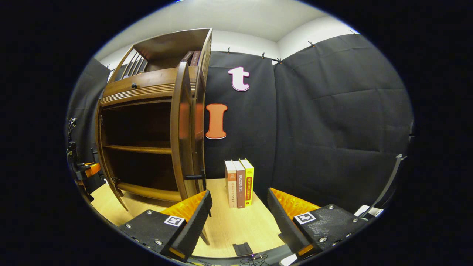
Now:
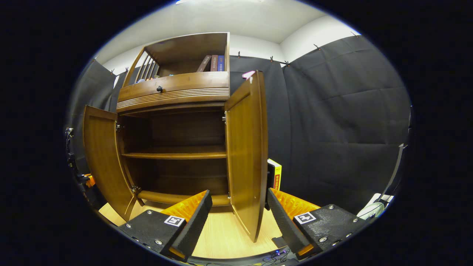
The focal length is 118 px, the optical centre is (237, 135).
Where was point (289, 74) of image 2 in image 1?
[281, 71]
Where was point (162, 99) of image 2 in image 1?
[135, 95]
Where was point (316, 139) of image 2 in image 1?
[303, 142]
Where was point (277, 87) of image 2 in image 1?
[266, 84]
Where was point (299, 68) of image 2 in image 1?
[290, 65]
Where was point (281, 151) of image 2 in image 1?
[265, 153]
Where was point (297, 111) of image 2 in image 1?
[285, 110]
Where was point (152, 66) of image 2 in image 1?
[140, 62]
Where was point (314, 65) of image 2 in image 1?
[306, 63]
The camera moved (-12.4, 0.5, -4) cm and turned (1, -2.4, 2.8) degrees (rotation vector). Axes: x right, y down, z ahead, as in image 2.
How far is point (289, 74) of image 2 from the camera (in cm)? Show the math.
Match in image 1: (281, 71)
Lens distortion: too large to triangulate
Depth by eye: about 111.5 cm
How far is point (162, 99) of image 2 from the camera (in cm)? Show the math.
Match in image 1: (135, 95)
Lens distortion: too large to triangulate
Depth by eye: about 40.0 cm
